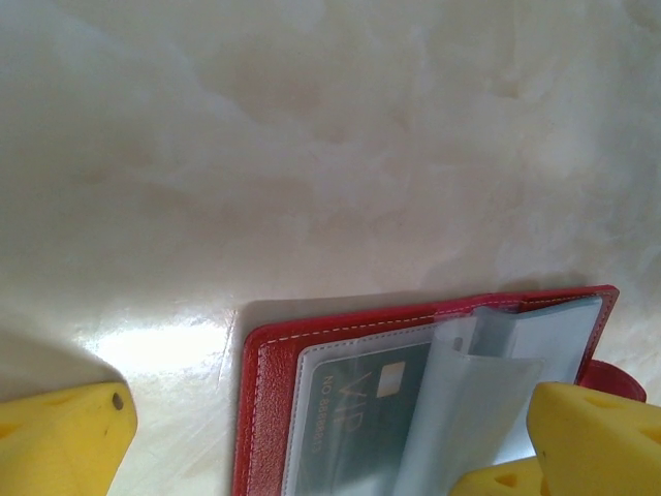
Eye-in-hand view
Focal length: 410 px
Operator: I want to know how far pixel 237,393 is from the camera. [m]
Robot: Around 0.105 m
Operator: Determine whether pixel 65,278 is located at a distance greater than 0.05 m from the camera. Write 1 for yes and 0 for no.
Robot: 1
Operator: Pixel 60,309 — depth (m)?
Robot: Around 0.079 m
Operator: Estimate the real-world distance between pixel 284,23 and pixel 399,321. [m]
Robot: Around 0.080 m
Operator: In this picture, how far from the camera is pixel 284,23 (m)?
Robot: Around 0.080 m
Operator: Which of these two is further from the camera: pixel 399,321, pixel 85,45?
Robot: Pixel 399,321
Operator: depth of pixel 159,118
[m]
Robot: Around 0.076 m
